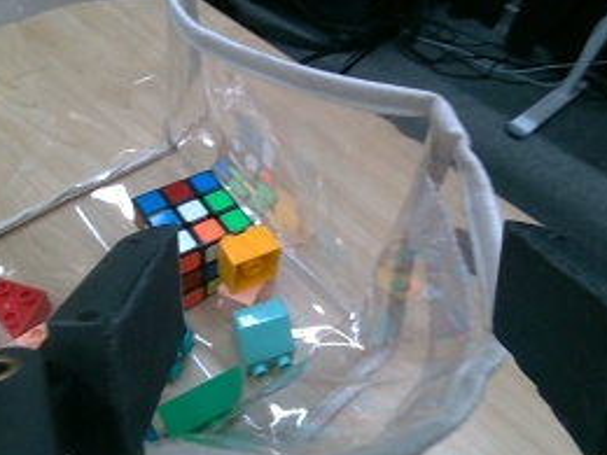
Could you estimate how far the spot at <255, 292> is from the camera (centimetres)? Looks like 31.0 centimetres.
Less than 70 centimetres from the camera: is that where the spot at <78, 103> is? Yes
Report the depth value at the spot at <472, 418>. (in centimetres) The camera is 31.8 centimetres from the spot at <472, 418>.
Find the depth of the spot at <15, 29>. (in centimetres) It's about 49.6 centimetres away.
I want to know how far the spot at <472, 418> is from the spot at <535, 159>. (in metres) Around 1.443 metres, point to point.
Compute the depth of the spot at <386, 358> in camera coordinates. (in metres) Maybe 0.329 metres.
